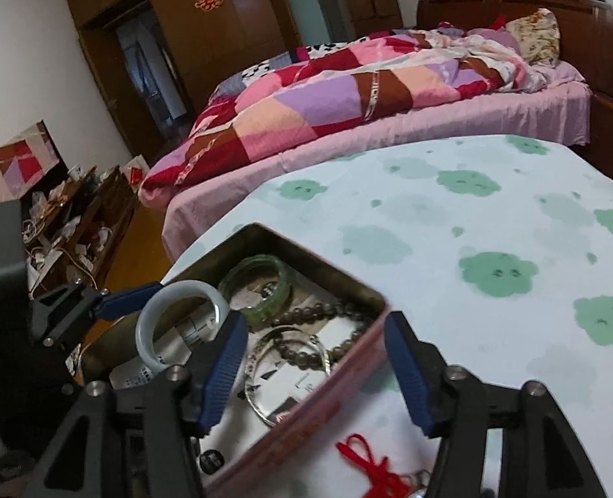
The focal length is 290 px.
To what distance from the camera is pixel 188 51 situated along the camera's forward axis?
7.757 feet

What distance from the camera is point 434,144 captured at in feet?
1.088

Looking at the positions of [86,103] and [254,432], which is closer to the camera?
[254,432]

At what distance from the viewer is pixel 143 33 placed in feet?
9.534

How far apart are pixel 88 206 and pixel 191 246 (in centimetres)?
176.7

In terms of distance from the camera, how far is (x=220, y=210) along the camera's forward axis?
2.707 ft

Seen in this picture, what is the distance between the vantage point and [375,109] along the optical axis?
31.63 inches

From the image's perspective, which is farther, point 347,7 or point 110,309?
point 347,7

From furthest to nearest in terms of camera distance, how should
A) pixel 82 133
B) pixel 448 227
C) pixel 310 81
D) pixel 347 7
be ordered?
1. pixel 347 7
2. pixel 82 133
3. pixel 310 81
4. pixel 448 227

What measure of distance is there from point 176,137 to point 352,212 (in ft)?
13.121

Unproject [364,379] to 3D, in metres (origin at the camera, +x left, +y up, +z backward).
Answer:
(-0.035, -0.080, -0.163)

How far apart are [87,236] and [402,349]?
203.3 cm

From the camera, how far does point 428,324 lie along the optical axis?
0.184 meters

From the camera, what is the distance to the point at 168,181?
2.706ft

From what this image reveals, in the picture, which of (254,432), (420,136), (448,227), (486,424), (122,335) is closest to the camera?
(486,424)

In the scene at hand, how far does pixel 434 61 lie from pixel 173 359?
1241mm

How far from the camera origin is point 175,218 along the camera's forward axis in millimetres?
812

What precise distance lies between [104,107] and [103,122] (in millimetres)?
224

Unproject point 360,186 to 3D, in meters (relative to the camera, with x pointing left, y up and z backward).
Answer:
(-0.060, 0.070, -0.316)

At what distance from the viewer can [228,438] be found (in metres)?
0.156

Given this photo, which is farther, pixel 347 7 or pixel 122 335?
pixel 347 7

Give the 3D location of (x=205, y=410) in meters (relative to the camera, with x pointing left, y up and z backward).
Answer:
(0.028, -0.045, -0.068)

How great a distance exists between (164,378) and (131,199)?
2443 millimetres
